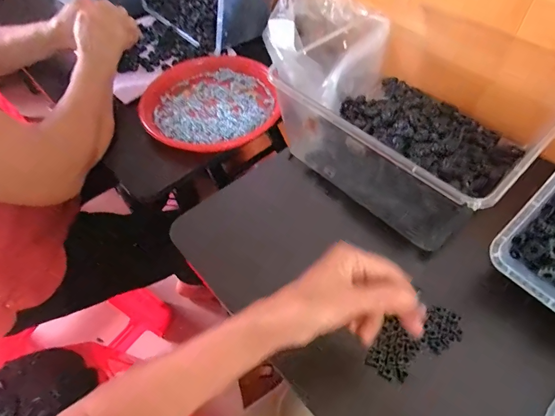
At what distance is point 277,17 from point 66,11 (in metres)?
0.390

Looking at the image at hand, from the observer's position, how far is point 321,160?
522mm

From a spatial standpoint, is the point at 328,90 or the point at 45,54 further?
the point at 45,54

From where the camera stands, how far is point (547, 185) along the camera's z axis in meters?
0.349

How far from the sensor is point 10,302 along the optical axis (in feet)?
2.014

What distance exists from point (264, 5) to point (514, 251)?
0.634 meters

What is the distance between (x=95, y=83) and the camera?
0.621 m

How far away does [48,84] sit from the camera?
2.747ft

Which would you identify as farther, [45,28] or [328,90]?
[45,28]

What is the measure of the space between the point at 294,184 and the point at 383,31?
0.293m

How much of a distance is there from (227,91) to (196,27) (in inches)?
6.92

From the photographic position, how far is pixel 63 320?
1.112 metres

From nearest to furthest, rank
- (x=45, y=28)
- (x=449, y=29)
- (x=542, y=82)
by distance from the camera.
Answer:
(x=542, y=82)
(x=449, y=29)
(x=45, y=28)

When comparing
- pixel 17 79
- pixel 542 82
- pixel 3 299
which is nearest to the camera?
pixel 542 82

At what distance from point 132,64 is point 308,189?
17.90 inches

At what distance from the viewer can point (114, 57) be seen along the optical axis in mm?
655

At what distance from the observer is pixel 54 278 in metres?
0.648

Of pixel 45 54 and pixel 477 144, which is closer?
pixel 477 144

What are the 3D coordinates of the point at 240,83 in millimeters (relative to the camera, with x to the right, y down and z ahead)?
(-69, -234, 686)

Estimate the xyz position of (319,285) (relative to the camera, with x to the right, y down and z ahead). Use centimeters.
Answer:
(3.4, 6.3, 29.4)

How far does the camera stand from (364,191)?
1.615 ft

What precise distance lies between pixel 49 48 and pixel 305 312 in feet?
2.554

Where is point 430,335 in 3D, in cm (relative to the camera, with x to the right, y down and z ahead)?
(16.7, 13.9, 39.5)
